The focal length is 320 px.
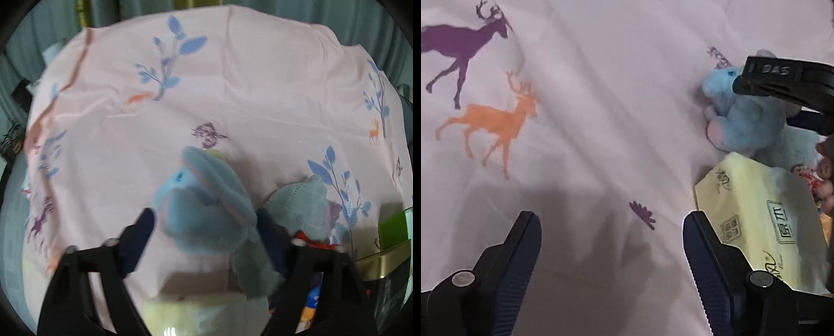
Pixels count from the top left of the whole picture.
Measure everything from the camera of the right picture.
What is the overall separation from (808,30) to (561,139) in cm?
56.9

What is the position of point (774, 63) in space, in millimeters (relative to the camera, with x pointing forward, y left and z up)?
(201, -107, 72)

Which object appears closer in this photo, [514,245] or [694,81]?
[514,245]

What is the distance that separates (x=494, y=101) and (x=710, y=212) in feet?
0.596

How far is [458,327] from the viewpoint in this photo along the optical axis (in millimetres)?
53

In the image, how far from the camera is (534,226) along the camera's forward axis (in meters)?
0.103

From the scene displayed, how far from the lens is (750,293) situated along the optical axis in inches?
2.88

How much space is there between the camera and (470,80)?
0.201 metres

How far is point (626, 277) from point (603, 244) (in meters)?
0.027

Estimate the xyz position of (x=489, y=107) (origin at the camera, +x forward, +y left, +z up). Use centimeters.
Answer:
(19.9, 9.4, 4.0)

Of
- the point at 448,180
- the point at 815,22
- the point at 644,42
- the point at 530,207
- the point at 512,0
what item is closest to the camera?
the point at 448,180

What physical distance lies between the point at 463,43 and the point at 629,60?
0.173 meters

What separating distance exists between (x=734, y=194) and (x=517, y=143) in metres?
0.157

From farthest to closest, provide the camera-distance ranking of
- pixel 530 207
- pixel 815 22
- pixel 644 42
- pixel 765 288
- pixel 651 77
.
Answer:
pixel 815 22 > pixel 644 42 > pixel 651 77 > pixel 530 207 > pixel 765 288

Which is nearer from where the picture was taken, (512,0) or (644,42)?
(512,0)

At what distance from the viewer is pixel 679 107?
31.9 cm

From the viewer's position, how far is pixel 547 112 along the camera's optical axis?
0.703 ft

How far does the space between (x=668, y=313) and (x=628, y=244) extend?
0.055 metres

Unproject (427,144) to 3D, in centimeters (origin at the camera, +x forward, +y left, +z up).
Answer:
(16.6, 12.3, 1.1)

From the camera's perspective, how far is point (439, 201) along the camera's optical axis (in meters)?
0.156

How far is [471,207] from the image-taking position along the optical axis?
16.5 cm

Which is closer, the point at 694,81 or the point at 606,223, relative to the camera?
the point at 606,223

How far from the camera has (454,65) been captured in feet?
0.659
